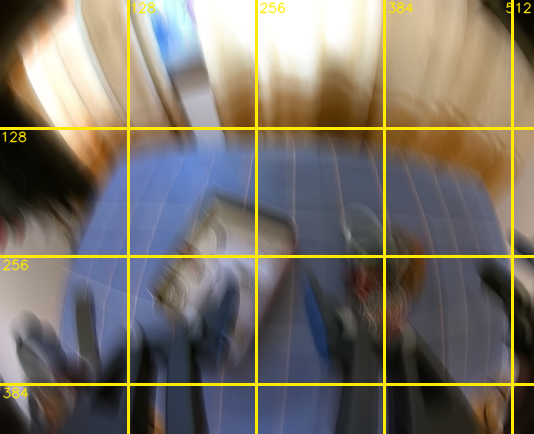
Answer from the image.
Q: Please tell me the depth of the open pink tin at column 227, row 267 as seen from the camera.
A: 31.2 cm.
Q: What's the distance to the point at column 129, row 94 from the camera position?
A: 47.2 cm.
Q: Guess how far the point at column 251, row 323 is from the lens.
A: 23.1 cm.
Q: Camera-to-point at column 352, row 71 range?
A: 49.5 cm.
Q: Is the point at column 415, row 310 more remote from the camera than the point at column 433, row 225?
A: No.
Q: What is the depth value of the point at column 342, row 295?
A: 28.1 cm.
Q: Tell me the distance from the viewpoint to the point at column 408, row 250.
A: 27.8 cm.
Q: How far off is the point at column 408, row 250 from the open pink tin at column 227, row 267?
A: 29.5 cm.
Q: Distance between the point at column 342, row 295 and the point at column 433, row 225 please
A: 24.5 cm.
